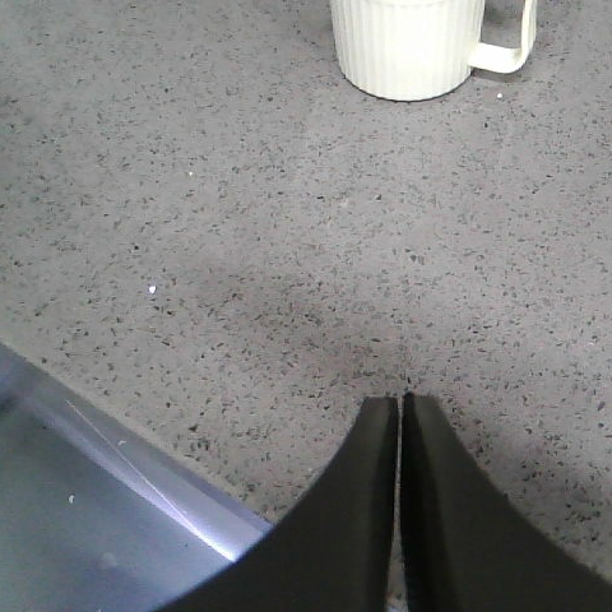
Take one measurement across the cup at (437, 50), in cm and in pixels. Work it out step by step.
Real span ≈ 9.7 cm
Edge pixels: (337, 50), (531, 50)
Span in the image = 531 - 337 = 194 px
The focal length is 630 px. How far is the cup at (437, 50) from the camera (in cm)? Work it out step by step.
Distance = focal length * real span / span in the image = 630 * 9.7 / 194 = 31.5 cm
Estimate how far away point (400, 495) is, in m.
0.103
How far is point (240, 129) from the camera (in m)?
0.312
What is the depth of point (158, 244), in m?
0.270
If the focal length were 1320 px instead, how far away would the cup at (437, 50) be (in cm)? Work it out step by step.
Distance = focal length * real span / span in the image = 1320 * 9.7 / 194 = 66.0 cm
